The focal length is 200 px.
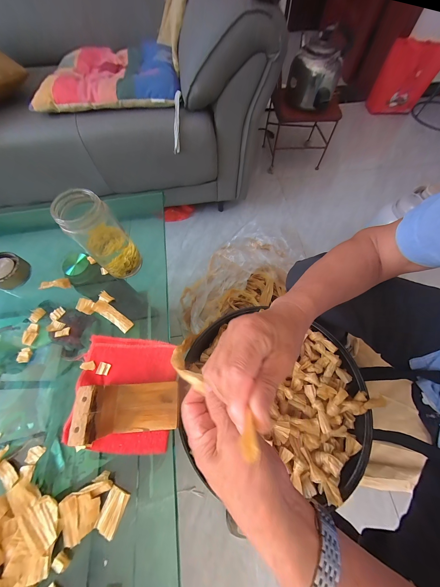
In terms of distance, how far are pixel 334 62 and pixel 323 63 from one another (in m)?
0.19

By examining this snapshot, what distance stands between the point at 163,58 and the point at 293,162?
2.711ft

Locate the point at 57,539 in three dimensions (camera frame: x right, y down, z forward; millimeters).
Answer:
(-199, 302, 260)

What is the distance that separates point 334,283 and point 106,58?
3.255 ft

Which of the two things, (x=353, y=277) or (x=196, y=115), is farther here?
(x=196, y=115)

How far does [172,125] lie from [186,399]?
71.0cm

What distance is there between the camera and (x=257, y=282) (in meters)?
0.83

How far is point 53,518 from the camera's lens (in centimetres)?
26.1

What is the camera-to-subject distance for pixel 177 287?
0.88 m

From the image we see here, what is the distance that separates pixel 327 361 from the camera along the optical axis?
379 millimetres

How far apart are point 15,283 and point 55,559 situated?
1.348 ft

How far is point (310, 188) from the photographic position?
3.662ft

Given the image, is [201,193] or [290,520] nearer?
[290,520]

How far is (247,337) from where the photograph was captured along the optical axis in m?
0.17

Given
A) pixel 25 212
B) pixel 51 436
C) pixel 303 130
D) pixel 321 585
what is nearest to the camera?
pixel 321 585

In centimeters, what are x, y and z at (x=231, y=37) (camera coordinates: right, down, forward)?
(3.1, -67.1, 52.6)

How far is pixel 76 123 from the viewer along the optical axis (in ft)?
1.91

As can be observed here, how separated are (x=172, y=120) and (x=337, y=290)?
0.65 metres

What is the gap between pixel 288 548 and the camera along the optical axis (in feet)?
0.50

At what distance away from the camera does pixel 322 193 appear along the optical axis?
3.677 ft

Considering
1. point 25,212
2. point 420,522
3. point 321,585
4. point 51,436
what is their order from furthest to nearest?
point 25,212, point 51,436, point 420,522, point 321,585

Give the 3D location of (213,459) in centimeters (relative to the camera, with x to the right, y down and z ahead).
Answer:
(-0.5, 14.2, 17.7)

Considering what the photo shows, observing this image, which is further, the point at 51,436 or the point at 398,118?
the point at 398,118
